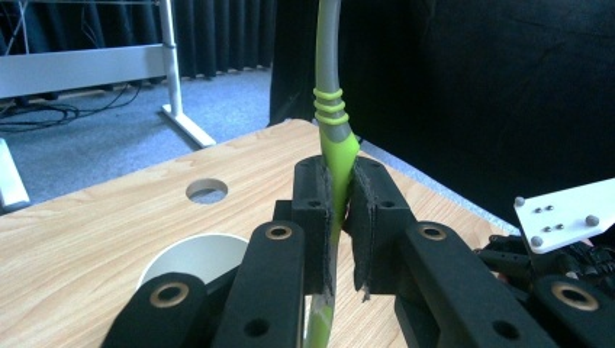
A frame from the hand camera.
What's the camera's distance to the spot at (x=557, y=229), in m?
The estimated depth of the spot at (x=557, y=229) from the camera is 0.210m.

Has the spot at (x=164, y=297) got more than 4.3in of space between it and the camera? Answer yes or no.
No.

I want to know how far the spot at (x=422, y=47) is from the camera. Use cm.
In this image, the depth of the spot at (x=422, y=47) is roughly 103.4cm.

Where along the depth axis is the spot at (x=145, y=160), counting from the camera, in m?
From where the picture was taken, the spot at (x=145, y=160) is about 1.417m away.

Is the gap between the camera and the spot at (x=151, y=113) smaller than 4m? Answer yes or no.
Yes.

